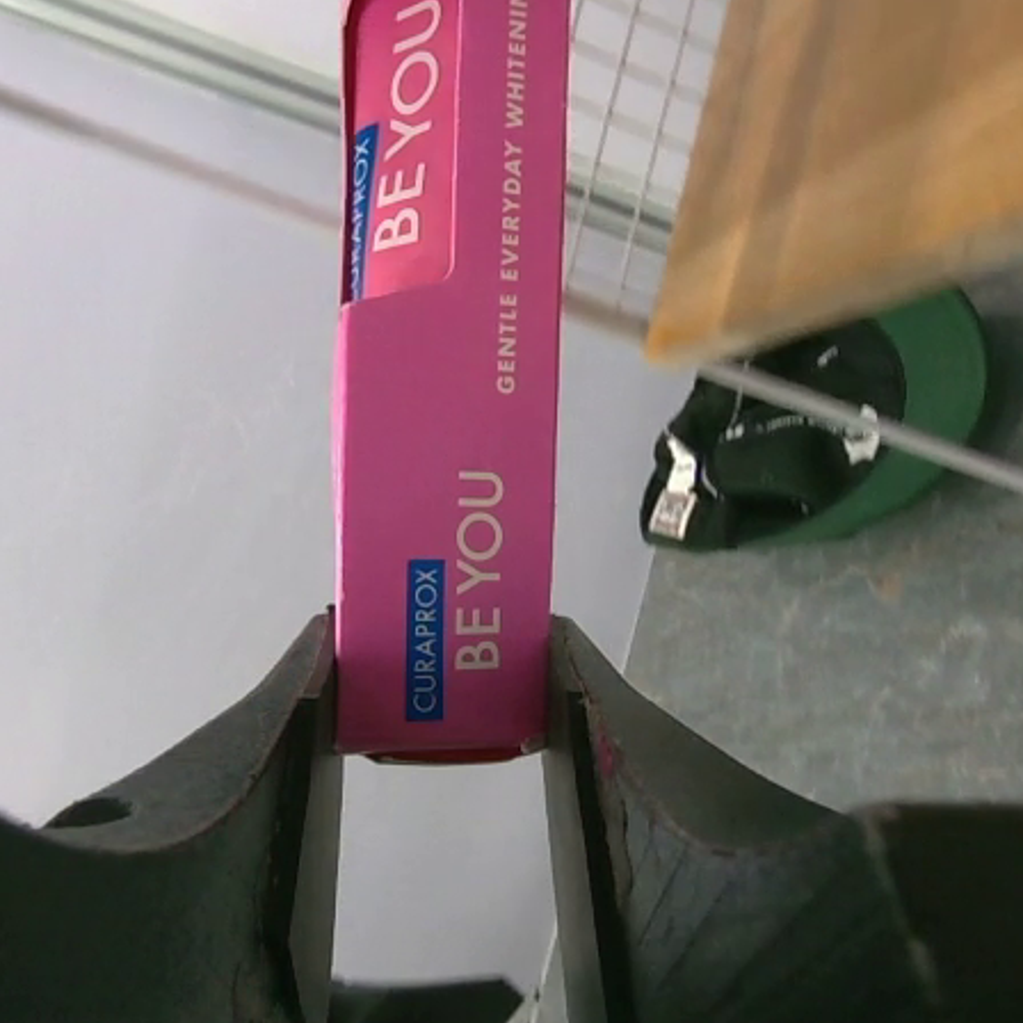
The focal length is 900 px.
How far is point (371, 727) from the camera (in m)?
0.12
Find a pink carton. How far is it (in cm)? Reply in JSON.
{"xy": [453, 42], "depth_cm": 12.7}
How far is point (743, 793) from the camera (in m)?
0.08
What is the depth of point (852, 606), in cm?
47.1
